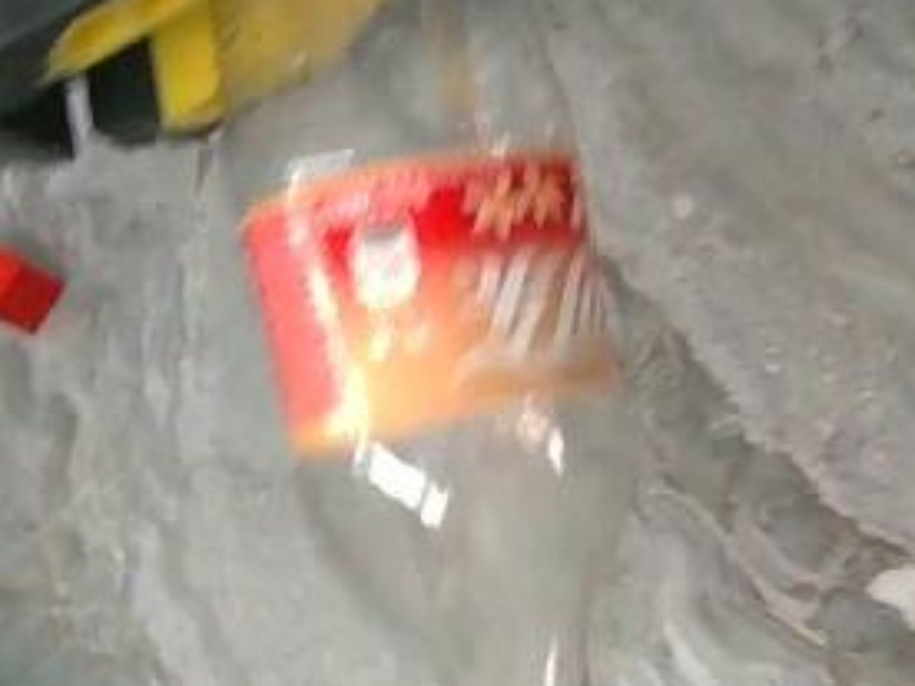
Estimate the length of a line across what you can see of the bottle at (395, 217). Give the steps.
Actual span ≈ 6.2 cm
Edges: (242, 253), (581, 175)
Span in the image = √((581 − 242)² + (253 − 175)²) = 348 px
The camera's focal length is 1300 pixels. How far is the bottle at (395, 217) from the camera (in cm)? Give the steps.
Distance = focal length × actual span / span in the image = 1300 × 6.2 / 348 = 23.2 cm
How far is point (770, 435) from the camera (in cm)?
47.6
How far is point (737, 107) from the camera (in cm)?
53.6
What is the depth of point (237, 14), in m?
0.240
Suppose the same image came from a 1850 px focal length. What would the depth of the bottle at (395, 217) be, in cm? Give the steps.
Distance = focal length × actual span / span in the image = 1850 × 6.2 / 348 = 33.0 cm
